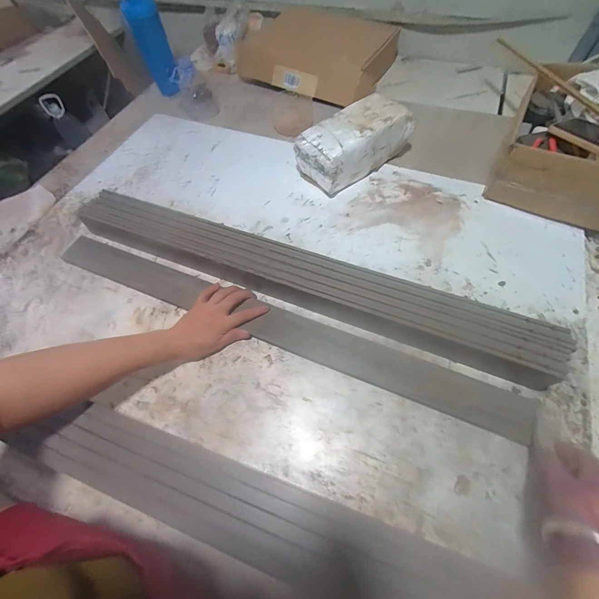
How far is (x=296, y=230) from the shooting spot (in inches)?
24.11

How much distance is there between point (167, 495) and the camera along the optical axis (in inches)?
13.05

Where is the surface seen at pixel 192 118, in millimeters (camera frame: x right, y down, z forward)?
(-321, -542, 873)

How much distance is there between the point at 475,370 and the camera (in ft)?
1.47

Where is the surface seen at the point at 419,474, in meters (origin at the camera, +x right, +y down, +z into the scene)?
(0.156, 0.229, 0.382)

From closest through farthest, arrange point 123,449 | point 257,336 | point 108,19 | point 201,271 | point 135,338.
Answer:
point 123,449 → point 135,338 → point 257,336 → point 201,271 → point 108,19

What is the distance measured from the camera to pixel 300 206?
645mm

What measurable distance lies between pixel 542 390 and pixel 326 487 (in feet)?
1.12

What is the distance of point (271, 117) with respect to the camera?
31.11 inches

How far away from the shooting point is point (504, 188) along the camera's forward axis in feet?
1.92

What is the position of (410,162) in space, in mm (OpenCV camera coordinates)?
(269, -331, 708)

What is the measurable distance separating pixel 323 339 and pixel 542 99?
69.8cm

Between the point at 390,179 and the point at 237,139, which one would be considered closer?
the point at 390,179

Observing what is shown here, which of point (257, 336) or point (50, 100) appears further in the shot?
point (50, 100)

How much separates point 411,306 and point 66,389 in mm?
465

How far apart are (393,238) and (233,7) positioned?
101.0cm

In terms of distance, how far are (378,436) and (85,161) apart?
96.6 cm

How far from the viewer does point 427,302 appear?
442 mm

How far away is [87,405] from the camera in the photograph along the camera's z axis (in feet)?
1.26

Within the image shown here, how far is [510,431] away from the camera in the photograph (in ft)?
1.31

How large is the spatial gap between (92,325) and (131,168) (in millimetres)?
473

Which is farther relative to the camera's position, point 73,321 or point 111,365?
point 73,321

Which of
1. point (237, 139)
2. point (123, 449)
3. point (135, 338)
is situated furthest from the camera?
point (237, 139)
